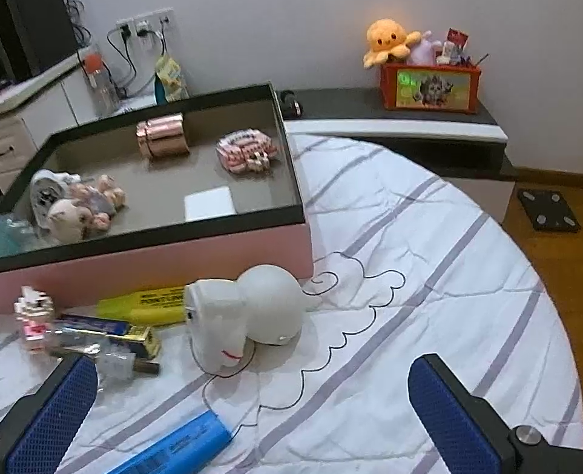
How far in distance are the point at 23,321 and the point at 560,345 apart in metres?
0.354

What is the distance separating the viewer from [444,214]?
284mm

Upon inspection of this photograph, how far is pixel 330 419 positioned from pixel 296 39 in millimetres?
1313

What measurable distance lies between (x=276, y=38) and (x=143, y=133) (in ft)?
3.463

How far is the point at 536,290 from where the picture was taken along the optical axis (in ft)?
0.729

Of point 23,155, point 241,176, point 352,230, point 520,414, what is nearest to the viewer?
point 520,414

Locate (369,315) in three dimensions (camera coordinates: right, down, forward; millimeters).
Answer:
(48, 48, 223)

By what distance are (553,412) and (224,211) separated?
0.852ft

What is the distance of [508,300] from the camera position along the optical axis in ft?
0.712

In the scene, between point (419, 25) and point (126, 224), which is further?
point (419, 25)

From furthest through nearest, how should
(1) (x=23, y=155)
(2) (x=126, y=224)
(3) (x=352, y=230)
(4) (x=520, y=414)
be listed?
(1) (x=23, y=155) → (2) (x=126, y=224) → (3) (x=352, y=230) → (4) (x=520, y=414)

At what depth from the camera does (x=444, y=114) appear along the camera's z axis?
3.620ft

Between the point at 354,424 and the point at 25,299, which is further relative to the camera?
the point at 25,299

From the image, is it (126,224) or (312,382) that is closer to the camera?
(312,382)

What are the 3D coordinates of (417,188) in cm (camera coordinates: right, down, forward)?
(10.9, -4.1, 30.7)

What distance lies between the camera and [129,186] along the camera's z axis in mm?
358

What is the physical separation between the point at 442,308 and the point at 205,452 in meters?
0.162

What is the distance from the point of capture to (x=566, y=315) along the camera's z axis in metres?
0.955

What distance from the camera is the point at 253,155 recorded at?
1.116 feet

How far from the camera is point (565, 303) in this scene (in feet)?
3.234

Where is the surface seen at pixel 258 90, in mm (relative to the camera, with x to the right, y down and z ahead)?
(-34, -162, 390)

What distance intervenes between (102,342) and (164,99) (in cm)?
119.9

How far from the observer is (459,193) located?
30.8 cm
